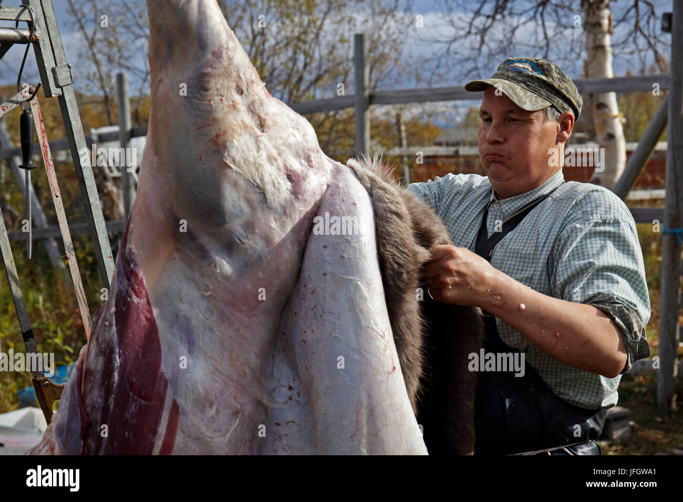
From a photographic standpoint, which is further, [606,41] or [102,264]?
[606,41]

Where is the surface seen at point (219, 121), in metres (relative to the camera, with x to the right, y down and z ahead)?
(-0.27, -0.28, 1.39)

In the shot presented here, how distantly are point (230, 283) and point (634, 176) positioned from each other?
17.1ft

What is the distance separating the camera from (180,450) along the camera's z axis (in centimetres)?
144

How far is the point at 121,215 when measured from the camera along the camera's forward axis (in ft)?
28.1

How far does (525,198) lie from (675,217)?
394 centimetres

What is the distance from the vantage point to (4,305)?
6918 mm

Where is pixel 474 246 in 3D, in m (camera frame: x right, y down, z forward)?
(0.51, -0.02, 2.44)

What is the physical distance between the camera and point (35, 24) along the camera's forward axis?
2.36m

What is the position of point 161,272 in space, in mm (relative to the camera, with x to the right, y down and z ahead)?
(-416, 49, 1471)

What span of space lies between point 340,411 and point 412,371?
24cm

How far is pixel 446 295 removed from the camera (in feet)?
5.60

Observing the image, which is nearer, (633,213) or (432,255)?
(432,255)

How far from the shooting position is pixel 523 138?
238 centimetres

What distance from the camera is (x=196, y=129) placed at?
1383 mm

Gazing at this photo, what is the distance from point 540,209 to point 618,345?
58 centimetres

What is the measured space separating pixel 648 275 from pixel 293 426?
933 centimetres

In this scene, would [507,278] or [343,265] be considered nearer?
[343,265]

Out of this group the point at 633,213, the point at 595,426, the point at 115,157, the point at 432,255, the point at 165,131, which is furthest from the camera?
the point at 633,213

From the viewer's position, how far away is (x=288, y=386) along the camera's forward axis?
1539 millimetres

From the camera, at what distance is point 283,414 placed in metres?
1.52

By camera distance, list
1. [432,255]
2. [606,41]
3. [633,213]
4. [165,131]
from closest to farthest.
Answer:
[165,131], [432,255], [633,213], [606,41]

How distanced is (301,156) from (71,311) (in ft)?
20.9
